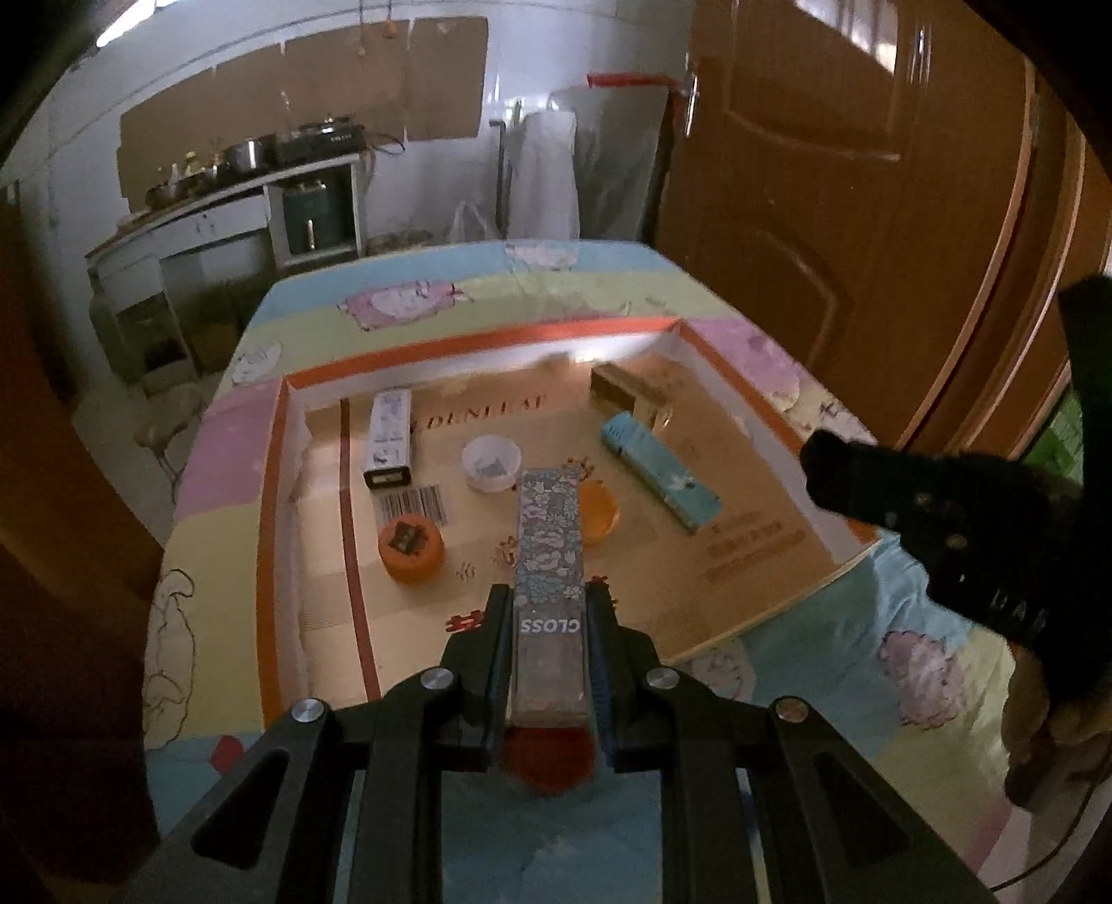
need distance the red cap at [548, 761] to the patterned box at [548, 543]
[inches]
3.4 inches
The patterned box: how wide in inches?
0.7 inches
